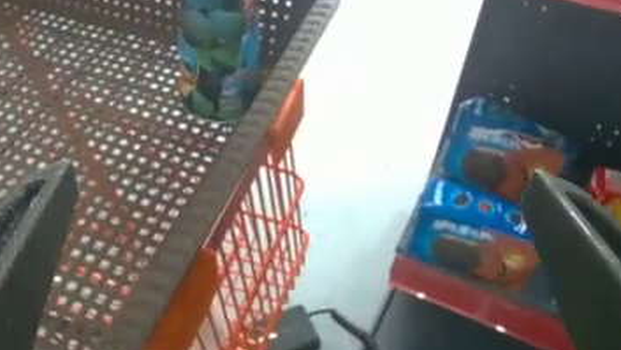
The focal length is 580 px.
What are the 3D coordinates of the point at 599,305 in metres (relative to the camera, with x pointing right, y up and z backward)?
(0.050, -0.023, -0.105)

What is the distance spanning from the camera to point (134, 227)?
375 millimetres

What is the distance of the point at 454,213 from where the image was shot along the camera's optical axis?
1.751 feet

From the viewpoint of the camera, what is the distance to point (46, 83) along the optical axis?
0.47 m

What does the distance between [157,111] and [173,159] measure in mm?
53

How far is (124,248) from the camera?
1.192ft

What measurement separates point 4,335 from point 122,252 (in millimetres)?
285

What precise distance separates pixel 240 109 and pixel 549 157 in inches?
12.66

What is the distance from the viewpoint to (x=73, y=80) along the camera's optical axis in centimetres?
46.9

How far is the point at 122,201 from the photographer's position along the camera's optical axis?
38.9cm

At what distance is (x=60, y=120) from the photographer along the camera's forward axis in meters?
0.44

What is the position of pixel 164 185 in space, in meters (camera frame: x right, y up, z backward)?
(-0.103, -0.008, -0.401)

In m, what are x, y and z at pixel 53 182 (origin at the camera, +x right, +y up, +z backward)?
(-0.052, -0.001, -0.113)

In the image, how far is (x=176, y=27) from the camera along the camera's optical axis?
503mm

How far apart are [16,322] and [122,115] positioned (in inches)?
14.72

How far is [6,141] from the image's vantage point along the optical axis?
418mm

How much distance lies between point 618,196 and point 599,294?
51.0 cm
